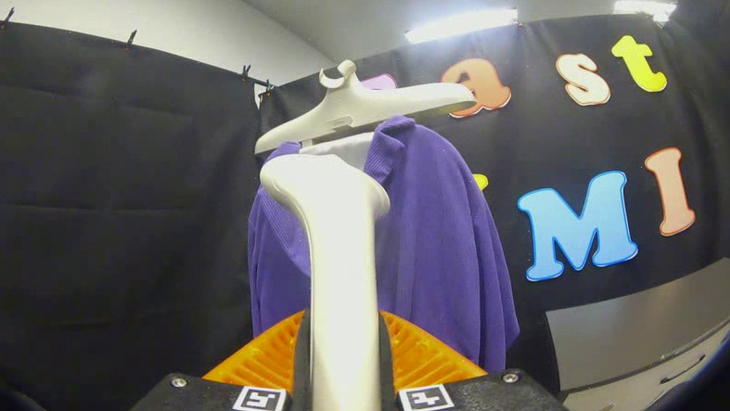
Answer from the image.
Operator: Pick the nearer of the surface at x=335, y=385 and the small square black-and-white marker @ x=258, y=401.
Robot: the small square black-and-white marker @ x=258, y=401
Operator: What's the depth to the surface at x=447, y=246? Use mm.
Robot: approximately 345 millimetres
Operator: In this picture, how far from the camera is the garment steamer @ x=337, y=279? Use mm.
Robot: approximately 123 millimetres
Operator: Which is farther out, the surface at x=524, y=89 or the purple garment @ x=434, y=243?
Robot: the surface at x=524, y=89
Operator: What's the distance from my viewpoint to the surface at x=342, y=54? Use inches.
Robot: approximately 123.1 inches
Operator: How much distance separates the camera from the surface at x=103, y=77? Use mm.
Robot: approximately 622 millimetres
